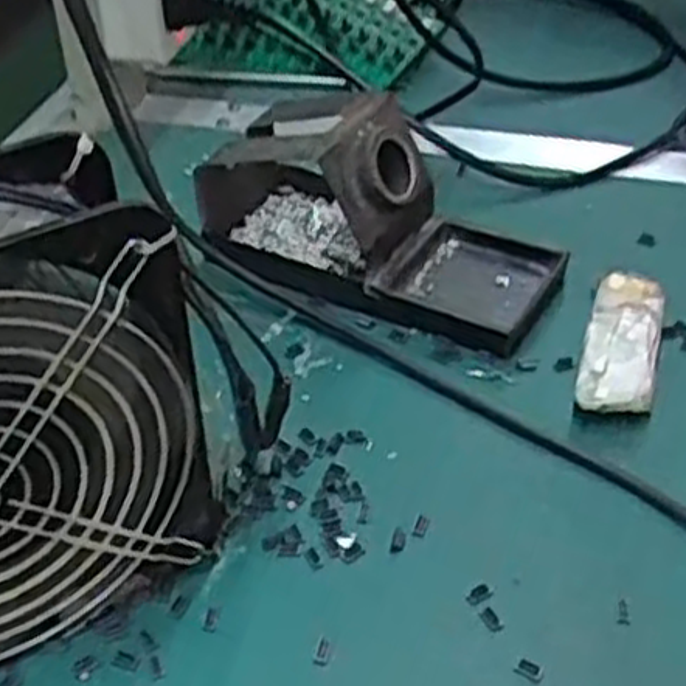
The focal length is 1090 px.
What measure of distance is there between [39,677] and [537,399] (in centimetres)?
22.0

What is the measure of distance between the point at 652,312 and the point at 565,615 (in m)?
0.155

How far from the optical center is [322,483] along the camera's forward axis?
412 millimetres

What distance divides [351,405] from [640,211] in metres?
0.203

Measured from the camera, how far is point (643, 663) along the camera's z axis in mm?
352

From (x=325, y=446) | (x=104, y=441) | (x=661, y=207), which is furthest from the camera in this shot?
(x=661, y=207)

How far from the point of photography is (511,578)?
0.376 metres

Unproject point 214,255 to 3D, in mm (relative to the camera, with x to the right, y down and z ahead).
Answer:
(-58, -40, 497)

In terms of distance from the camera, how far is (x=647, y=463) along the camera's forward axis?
16.48 inches

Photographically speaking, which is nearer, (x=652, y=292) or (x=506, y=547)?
(x=506, y=547)

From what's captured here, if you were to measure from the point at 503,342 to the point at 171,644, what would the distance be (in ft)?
0.637

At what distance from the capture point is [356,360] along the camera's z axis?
0.467m

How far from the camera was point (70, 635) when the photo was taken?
14.31 inches

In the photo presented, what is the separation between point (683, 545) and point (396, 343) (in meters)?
0.150

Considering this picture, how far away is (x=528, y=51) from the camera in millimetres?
713

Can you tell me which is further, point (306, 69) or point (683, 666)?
point (306, 69)

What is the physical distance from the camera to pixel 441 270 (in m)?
0.500

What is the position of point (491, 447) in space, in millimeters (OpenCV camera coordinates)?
(58, 41, 426)

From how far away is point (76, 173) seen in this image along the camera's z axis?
336 millimetres

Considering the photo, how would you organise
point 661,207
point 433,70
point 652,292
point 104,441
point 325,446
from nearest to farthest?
point 104,441
point 325,446
point 652,292
point 661,207
point 433,70

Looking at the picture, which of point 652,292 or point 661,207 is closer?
point 652,292

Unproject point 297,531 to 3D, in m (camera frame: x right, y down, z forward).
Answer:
(-0.017, 0.069, 0.395)

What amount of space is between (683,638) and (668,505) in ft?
0.190
